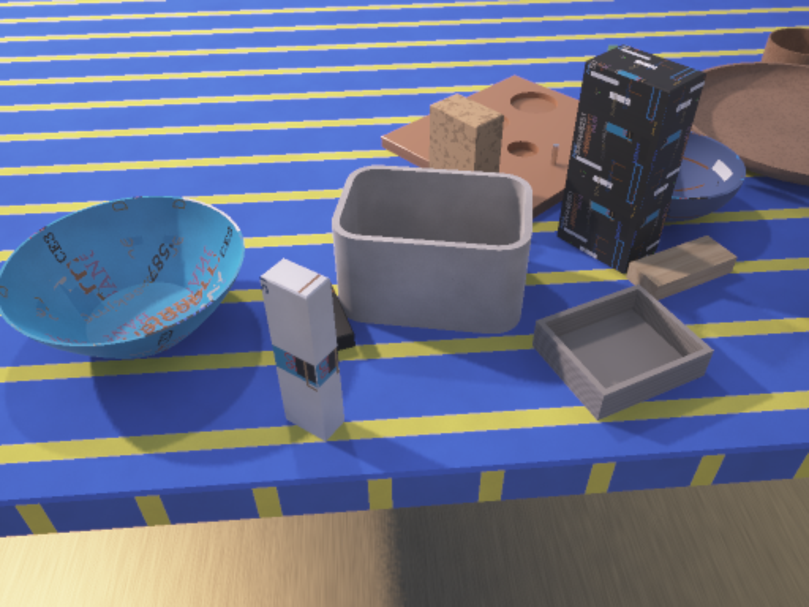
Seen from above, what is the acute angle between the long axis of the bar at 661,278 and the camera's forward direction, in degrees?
64°.

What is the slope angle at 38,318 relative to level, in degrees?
52°.

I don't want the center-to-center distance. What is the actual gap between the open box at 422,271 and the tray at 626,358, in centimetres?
1.7cm.

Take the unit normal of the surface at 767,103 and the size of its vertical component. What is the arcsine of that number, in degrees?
90°.

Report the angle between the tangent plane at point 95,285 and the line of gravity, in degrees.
43°.

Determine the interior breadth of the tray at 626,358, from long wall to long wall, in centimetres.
5.4cm.

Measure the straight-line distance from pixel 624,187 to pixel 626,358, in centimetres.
10.3cm.

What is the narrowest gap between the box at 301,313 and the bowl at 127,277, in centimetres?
5.4cm.

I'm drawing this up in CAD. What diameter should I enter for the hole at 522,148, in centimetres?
2.5cm.

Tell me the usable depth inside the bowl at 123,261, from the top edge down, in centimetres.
4.2cm.

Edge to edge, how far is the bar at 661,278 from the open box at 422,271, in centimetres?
6.5cm.

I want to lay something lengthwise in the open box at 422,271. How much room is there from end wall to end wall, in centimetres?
10.2cm.

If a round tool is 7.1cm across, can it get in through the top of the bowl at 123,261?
Yes.

